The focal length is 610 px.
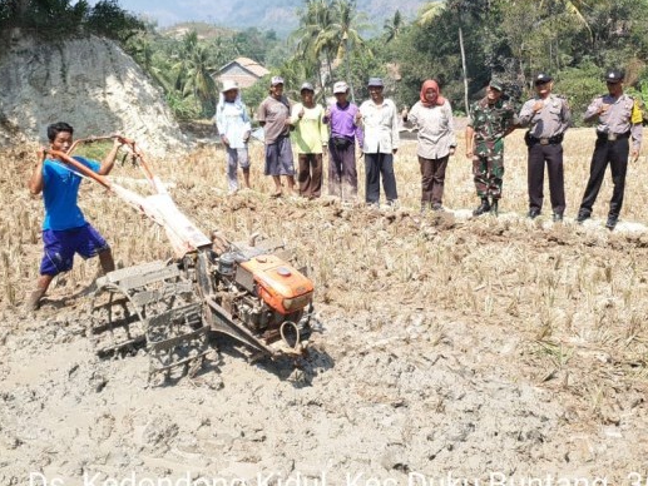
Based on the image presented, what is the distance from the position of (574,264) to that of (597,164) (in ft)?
5.70

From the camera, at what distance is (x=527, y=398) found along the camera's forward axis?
163 inches

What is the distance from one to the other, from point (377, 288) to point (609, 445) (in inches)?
98.6

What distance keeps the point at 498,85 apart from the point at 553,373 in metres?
3.75

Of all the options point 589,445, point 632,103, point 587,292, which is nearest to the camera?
point 589,445

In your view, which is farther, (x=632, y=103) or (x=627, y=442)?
(x=632, y=103)

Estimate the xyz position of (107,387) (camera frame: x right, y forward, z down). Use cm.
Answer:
(-155, 449, 103)

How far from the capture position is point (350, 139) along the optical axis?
799cm

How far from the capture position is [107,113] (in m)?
14.2

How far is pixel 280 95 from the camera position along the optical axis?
326 inches

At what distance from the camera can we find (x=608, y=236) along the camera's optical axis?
654cm

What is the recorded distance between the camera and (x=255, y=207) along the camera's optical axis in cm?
793

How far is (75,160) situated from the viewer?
5.07m

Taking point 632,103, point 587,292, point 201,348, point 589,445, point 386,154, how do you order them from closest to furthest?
point 589,445, point 201,348, point 587,292, point 632,103, point 386,154

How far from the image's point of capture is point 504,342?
478 cm

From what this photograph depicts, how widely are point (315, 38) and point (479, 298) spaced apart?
39868mm

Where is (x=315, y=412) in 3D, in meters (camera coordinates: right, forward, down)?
(-0.06, 4.09, 1.11)

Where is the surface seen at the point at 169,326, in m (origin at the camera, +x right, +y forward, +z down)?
(-1.11, 4.50, 0.60)

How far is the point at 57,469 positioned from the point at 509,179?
9.39 meters

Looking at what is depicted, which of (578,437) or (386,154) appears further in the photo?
(386,154)

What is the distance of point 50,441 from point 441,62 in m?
39.8

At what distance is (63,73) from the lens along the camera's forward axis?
541 inches

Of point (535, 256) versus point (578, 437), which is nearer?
point (578, 437)
